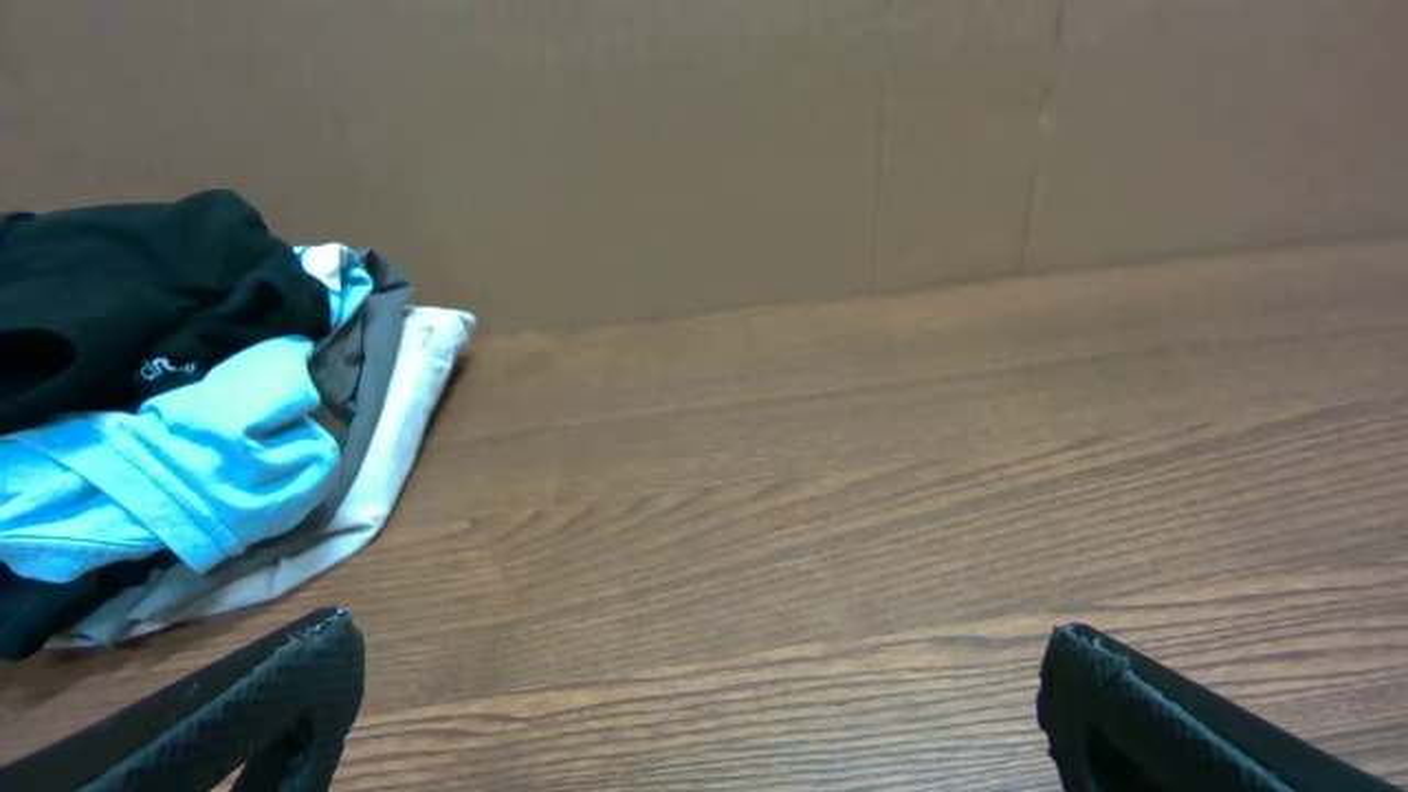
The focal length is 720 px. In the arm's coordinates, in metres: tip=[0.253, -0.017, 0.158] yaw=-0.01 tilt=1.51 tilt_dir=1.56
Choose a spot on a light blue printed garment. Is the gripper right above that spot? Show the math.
Light blue printed garment: at (192, 474)
Going straight down, the gripper lands: below the image
Gap right in the image ≈ -0.225 m
Gap up in the image ≈ 0.182 m
Image right, in the arm's axes = (cos(yaw), sin(yaw)) = (cos(-0.01), sin(-0.01)) = (1.000, -0.010)
Image up, in the arm's axes = (-sin(yaw), cos(yaw)) = (0.010, 1.000)
Move = gap right × image right + gap up × image up = -0.225 × (1.000, -0.010) + 0.182 × (0.010, 1.000) = (-0.223, 0.184) m
Target = tip + move = (0.253, -0.017) + (-0.223, 0.184) = (0.030, 0.167) m
Length of the move = √((-0.223)² + 0.184²) = 0.289 m
Lined up (within 0.02 m)? 0.289 ≥ 0.02, so no
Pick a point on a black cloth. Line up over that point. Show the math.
Black cloth: at (148, 287)
Going straight down, the gripper lands: below the image
Gap right in the image ≈ -0.269 m
Gap up in the image ≈ 0.254 m
Image right, in the arm's axes = (cos(yaw), sin(yaw)) = (cos(-0.01), sin(-0.01)) = (1.000, -0.010)
Image up, in the arm's axes = (-sin(yaw), cos(yaw)) = (0.010, 1.000)
Move = gap right × image right + gap up × image up = -0.269 × (1.000, -0.010) + 0.254 × (0.010, 1.000) = (-0.266, 0.257) m
Target = tip + move = (0.253, -0.017) + (-0.266, 0.257) = (-0.013, 0.240) m
Length of the move = √((-0.266)² + 0.257²) = 0.370 m
Lined up before the move (within 0.02 m)? 0.370 ≥ 0.02, so no
